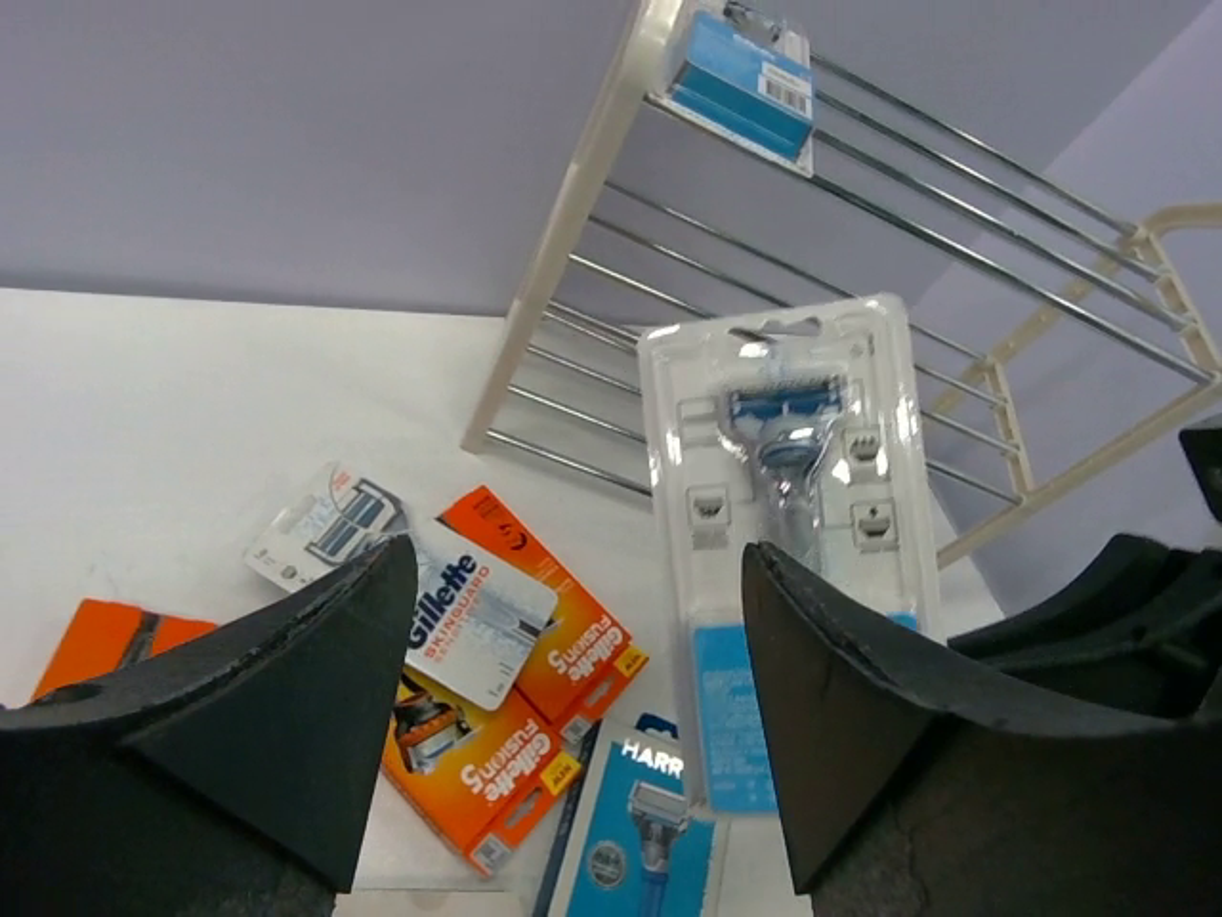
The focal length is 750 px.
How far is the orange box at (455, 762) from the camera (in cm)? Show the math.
Actual span ≈ 9.8 cm
Edge pixels: (413, 804), (520, 698)
Span in the image = sqrt((520 - 413)^2 + (804 - 698)^2) = 151 px
Distance = focal length * actual span / span in the image = 750 * 9.8 / 151 = 48.7 cm
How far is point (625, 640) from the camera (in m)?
0.594
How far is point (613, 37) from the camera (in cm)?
55.5
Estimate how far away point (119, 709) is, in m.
0.067
